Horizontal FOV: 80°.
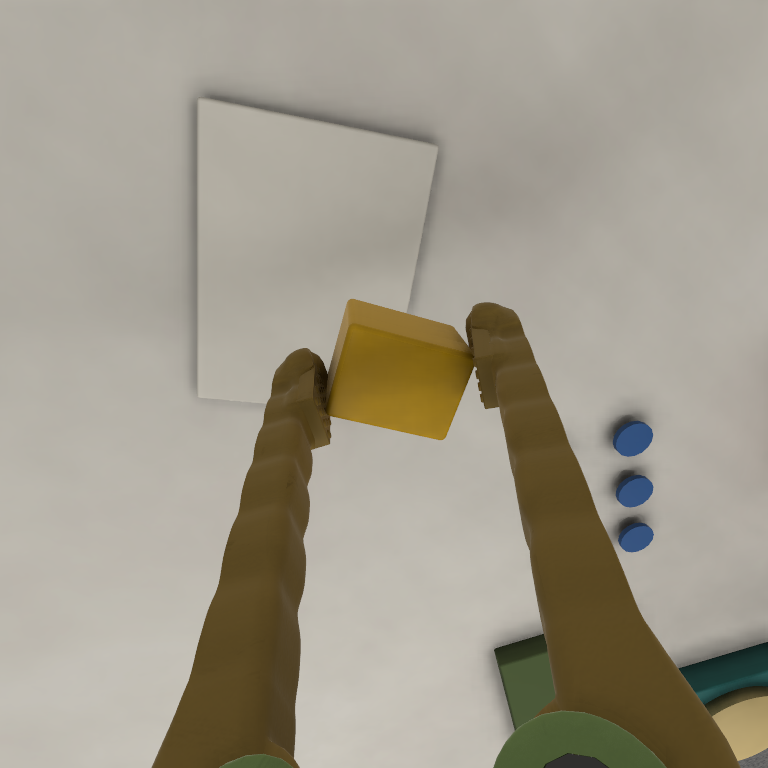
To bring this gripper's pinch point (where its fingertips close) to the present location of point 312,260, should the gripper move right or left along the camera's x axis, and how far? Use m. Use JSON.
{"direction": "left", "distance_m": 0.045}

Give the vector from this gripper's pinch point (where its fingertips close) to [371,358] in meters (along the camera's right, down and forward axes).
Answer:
(-0.009, 0.002, -0.031)

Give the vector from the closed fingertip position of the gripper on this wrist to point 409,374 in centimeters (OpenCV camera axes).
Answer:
(0.3, 0.6, -2.7)

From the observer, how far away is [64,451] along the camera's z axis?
290 mm

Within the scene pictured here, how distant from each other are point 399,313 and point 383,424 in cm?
4.3

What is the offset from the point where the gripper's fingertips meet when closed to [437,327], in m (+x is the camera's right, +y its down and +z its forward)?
(0.014, -0.011, -0.008)

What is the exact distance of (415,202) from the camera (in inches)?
9.66

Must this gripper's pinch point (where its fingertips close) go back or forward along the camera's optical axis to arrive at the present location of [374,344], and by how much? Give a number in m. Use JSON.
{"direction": "back", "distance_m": 0.033}

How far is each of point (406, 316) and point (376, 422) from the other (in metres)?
0.042

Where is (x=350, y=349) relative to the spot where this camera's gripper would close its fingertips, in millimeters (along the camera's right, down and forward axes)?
(-15, -1, -32)

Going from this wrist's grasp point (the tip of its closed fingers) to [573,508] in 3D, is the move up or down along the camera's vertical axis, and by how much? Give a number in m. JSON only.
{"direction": "down", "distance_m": 0.030}

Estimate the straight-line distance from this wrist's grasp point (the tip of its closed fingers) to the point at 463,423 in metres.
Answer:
0.158

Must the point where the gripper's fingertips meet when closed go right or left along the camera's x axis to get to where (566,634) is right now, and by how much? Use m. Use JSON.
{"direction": "right", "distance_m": 0.018}

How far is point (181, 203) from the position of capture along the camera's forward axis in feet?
0.784

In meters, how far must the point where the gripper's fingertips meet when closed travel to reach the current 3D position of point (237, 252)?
0.126

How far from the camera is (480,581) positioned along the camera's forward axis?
1.267 feet

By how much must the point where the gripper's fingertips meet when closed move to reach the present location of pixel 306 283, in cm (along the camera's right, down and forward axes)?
(-4.9, -4.7, 8.3)

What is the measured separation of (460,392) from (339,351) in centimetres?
4.2

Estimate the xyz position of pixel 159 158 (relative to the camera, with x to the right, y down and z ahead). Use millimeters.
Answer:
(-113, -114, 229)

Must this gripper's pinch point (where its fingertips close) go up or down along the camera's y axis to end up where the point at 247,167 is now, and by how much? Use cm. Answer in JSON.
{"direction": "up", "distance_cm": 9.9}
